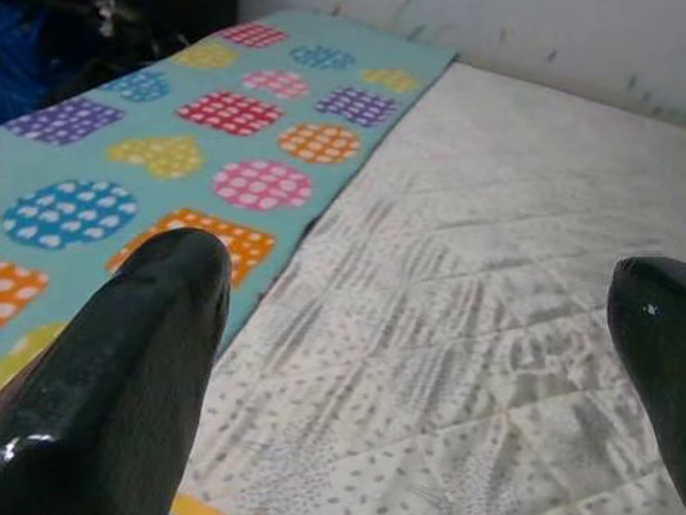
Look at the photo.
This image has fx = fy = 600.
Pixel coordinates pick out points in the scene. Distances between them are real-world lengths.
<question>Please estimate how far pixel (195, 46) lies from pixel (230, 455). Roughly is fine.</question>
<answer>around 0.87 metres</answer>
<question>Estimate the camera's range to pixel (633, 514). Roughly is fine.</question>
<answer>around 0.47 metres</answer>
<question>Depth estimate for pixel (250, 78), please. Roughly is fine.</question>
<answer>around 1.05 metres</answer>
<question>Give the depth of pixel (195, 46) relative to the camera. Roughly is fine.</question>
<answer>around 1.13 metres</answer>
<question>How far do you reckon pixel (565, 374) is from pixel (633, 514)? Roughly is fine.</question>
<answer>around 0.15 metres</answer>
<question>Quick one: pixel (353, 214) or pixel (319, 500), which is farther out from the camera?</question>
<answer>pixel (353, 214)</answer>
<question>Can you tell me which is farther away, pixel (230, 455) or pixel (565, 374)?</question>
<answer>pixel (565, 374)</answer>
